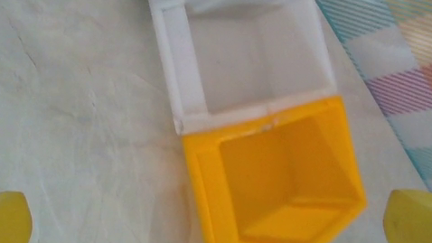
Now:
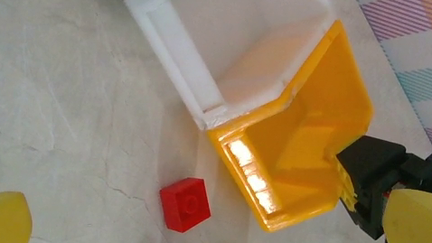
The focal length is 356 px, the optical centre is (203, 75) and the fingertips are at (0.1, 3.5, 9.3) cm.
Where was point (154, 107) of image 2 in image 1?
[146, 196]
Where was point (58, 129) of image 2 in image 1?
[44, 223]
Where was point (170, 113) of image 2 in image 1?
[162, 201]
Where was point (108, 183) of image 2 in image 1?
out of view
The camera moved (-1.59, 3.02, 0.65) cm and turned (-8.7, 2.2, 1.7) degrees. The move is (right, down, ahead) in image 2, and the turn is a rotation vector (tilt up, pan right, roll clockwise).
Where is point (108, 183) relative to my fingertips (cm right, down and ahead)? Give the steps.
In image 1: out of view, so can't triangulate
Depth by eye ≈ 25.5 cm
Right of the camera = (x - centre x) · depth / focal length = (108 - 203) · 25.5 / 356 = -6.8 cm
Down from the camera = (y - centre y) · depth / focal length = (183 - 75) · 25.5 / 356 = 7.7 cm
From the fingertips = (right, down, depth) - fingertips = (-6.8, 7.7, 25.5) - (0.1, 3.5, 9.3) = (-6.9, 4.2, 16.2) cm
Between the fingers? no
